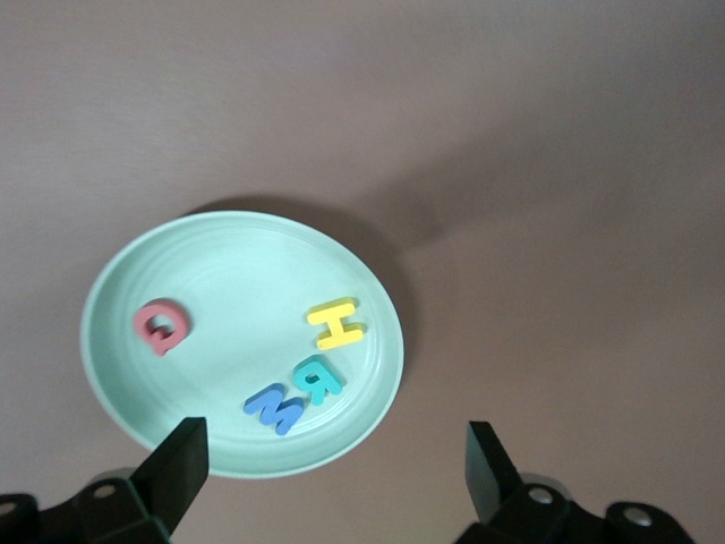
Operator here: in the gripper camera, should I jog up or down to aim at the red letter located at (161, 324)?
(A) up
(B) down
(A)
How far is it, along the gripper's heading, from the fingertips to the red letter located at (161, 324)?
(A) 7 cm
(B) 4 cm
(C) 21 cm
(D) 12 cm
(D)
